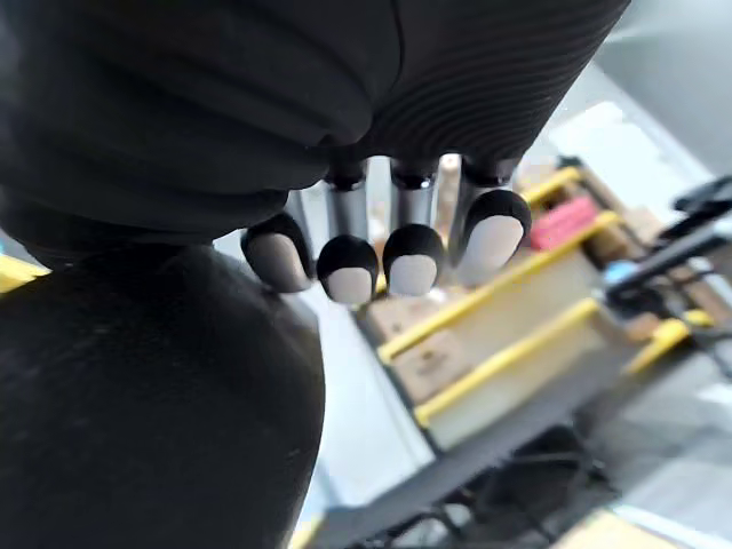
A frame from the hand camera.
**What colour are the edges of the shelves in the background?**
The shelf edges are yellow.

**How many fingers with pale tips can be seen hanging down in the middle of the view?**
There are four fingers with pale tips.

**Looking at this photo, what's the depth of the dark housing near x=137, y=389?**
2 in

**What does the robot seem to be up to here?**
Unclear; its hand is near some shelves

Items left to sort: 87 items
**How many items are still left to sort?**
There are 87 items left to sort.

